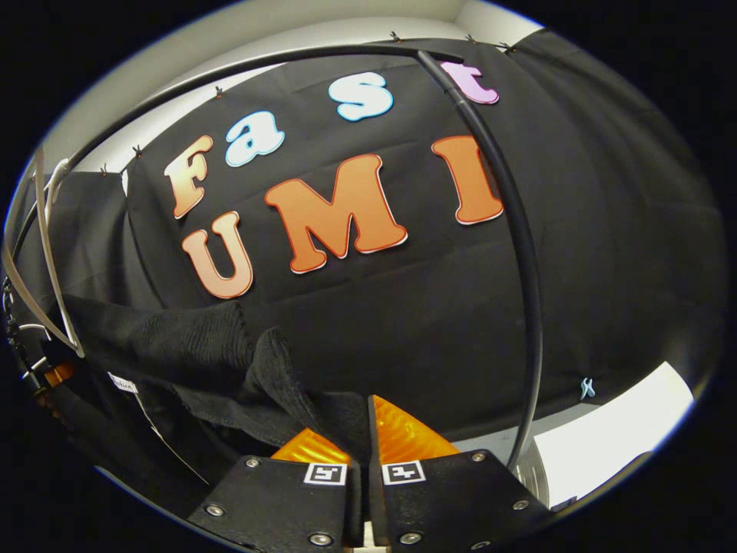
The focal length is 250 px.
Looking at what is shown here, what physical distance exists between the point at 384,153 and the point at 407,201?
19.0 centimetres

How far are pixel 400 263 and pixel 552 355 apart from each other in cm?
78.0

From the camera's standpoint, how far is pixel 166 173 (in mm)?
737

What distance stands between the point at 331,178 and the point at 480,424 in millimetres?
1325

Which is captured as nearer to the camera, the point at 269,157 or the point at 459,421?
the point at 269,157

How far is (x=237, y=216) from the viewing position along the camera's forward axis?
751mm

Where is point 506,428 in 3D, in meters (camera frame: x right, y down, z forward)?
(0.713, 0.861, 0.857)

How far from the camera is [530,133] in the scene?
60.4cm

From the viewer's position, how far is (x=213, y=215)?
2.509ft

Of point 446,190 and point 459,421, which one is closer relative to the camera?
point 446,190

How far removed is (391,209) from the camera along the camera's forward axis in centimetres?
70.8

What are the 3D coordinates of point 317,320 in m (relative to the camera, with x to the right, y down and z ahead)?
(-0.174, 0.171, 0.809)

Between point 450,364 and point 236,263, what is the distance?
34.72 inches

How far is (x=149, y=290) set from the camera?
797 mm

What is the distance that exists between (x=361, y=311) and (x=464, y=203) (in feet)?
1.651

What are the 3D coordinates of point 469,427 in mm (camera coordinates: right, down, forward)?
(494, 811, 883)

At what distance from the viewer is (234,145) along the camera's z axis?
2.330 ft

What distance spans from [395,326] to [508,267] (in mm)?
436

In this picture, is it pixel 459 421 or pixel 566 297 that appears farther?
pixel 459 421

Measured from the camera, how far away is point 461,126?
0.628 meters

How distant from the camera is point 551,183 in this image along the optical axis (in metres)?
0.631
